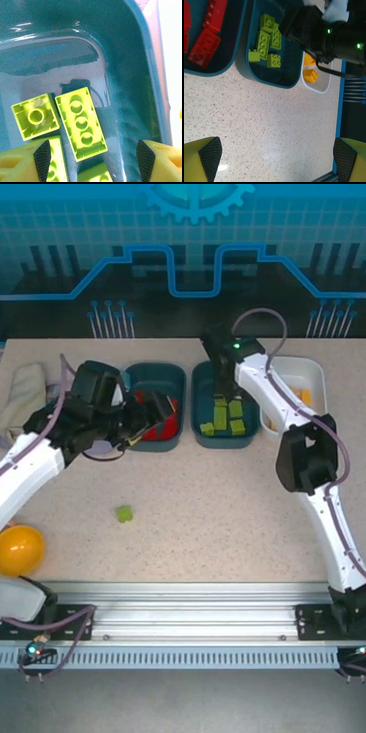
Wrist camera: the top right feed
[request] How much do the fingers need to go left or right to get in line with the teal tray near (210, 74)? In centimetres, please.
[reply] Something like 10.2 centimeters to the left.
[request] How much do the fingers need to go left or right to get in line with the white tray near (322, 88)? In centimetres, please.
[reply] Something like 14.8 centimeters to the right.
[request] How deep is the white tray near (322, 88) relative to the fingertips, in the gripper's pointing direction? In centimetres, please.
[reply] Approx. 37.0 centimeters.
